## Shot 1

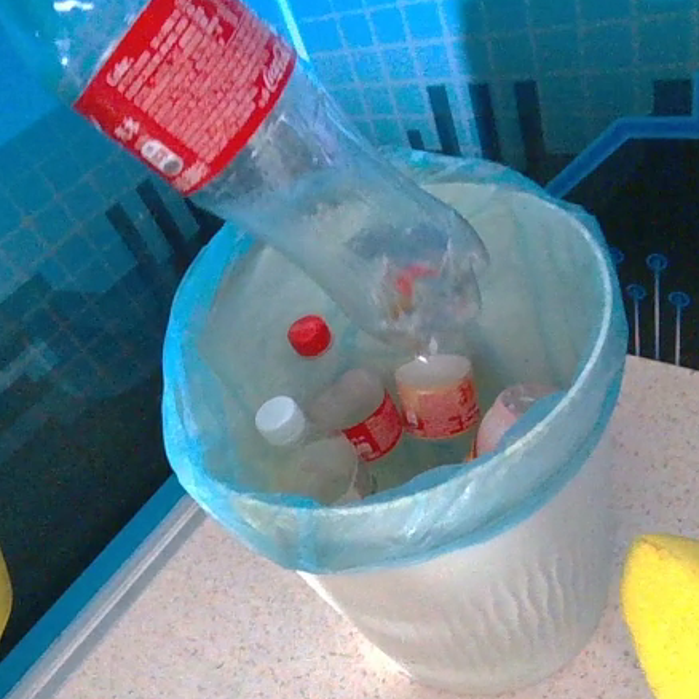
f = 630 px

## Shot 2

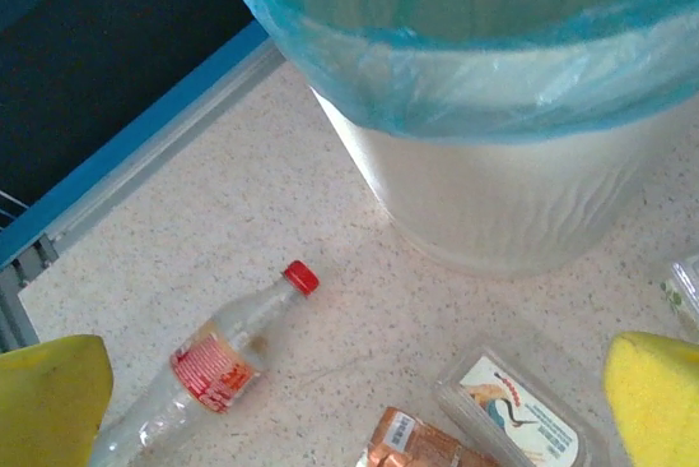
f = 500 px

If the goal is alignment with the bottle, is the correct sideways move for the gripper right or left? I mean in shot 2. Left.
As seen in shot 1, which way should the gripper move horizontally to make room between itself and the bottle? Right.
